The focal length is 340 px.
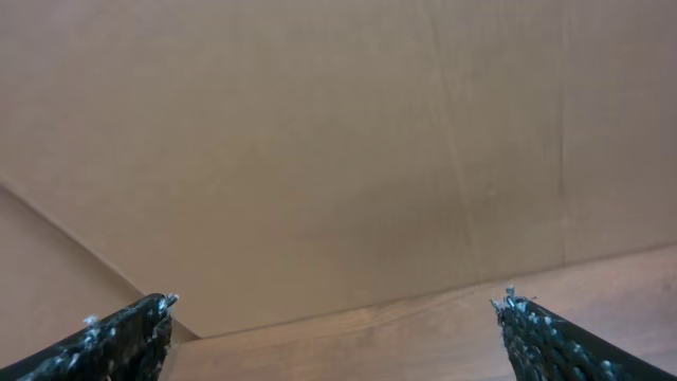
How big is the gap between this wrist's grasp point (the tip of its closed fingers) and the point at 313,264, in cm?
56.3

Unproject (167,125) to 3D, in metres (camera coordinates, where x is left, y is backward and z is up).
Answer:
(0.237, -0.471, 0.090)

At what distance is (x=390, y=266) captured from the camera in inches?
25.13

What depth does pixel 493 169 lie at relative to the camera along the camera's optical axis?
488 mm

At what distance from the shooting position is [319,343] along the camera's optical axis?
702mm

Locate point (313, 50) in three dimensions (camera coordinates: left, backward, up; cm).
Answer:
(3.0, -39.6, 16.2)

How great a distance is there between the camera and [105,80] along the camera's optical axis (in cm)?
43.4

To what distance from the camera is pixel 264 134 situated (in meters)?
0.472

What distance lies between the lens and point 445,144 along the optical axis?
1.529ft

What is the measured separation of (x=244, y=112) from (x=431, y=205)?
30.9 centimetres

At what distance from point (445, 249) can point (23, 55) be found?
0.659 meters

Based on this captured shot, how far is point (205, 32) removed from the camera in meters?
0.389

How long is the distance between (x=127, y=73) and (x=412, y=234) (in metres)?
0.472

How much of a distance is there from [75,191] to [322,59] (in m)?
0.470

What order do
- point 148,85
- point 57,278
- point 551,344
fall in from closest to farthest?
point 551,344, point 148,85, point 57,278

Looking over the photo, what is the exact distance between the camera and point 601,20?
1.172ft

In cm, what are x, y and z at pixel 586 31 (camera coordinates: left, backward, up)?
(-26.5, -36.5, 17.1)

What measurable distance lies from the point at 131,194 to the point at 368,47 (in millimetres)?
442

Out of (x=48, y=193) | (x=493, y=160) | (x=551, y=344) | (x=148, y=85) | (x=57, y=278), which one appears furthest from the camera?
(x=57, y=278)

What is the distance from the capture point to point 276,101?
439 millimetres

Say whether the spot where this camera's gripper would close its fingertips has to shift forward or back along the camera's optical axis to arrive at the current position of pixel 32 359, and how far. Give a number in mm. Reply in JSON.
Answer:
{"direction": "back", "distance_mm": 37}

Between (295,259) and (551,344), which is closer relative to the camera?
(551,344)

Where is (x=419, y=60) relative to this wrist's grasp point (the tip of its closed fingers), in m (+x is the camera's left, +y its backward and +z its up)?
(-0.093, -0.300, 0.184)

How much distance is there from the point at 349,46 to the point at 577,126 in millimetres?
308

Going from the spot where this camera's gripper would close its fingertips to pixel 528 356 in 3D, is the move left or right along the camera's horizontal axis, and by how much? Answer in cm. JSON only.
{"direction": "right", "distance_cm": 4.7}

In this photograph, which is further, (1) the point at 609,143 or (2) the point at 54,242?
(2) the point at 54,242

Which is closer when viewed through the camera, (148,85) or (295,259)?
(148,85)
